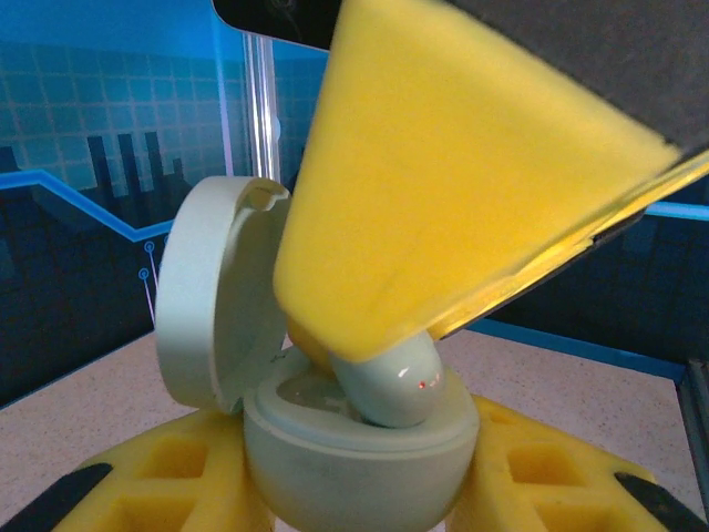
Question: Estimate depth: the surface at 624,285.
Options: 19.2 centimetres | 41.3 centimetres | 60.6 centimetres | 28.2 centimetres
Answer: 60.6 centimetres

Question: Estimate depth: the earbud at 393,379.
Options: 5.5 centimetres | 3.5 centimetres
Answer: 5.5 centimetres

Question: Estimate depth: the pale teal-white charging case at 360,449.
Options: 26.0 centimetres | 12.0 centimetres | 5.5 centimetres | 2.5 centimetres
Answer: 5.5 centimetres

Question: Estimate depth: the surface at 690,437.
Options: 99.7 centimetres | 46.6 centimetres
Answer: 46.6 centimetres

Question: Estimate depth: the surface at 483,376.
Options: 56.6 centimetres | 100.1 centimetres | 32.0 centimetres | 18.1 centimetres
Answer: 56.6 centimetres

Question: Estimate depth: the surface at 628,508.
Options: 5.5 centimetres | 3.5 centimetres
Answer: 5.5 centimetres

